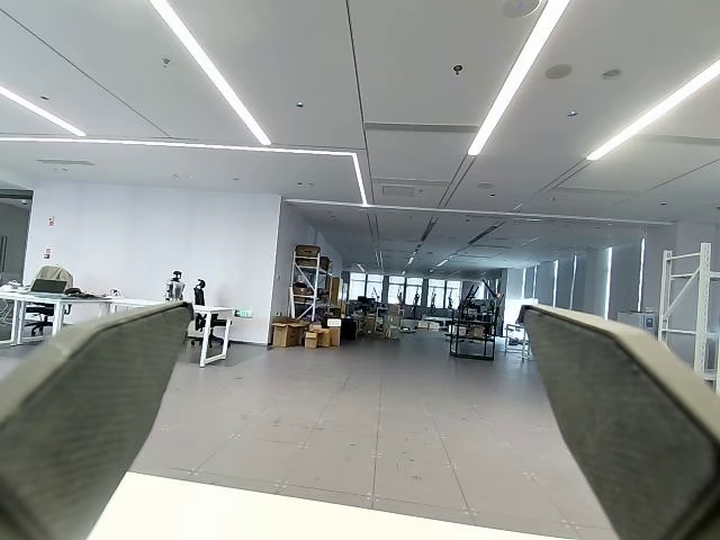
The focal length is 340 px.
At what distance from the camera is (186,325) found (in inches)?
3.66

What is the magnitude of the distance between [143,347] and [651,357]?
0.095 m

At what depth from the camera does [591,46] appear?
5.899 feet

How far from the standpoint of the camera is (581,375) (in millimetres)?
69

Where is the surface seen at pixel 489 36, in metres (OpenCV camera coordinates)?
(0.696, -1.342, 1.812)

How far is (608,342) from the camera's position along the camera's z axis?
62mm

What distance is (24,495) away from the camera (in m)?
0.047

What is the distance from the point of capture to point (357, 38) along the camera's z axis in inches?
75.23

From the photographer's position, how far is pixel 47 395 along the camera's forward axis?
0.050 metres

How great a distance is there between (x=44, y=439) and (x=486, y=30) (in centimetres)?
232.5

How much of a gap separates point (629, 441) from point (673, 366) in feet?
0.047

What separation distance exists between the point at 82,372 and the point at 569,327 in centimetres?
9.1

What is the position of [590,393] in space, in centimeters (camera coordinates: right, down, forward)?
(4.5, 2.0, 6.6)

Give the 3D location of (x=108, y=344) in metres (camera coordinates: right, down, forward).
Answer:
(-0.045, 0.010, 0.061)

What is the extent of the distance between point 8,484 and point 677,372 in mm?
99

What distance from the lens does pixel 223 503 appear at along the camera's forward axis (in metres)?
0.440

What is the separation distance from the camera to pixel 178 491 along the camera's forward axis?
1.505 feet

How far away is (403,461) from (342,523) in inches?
66.89
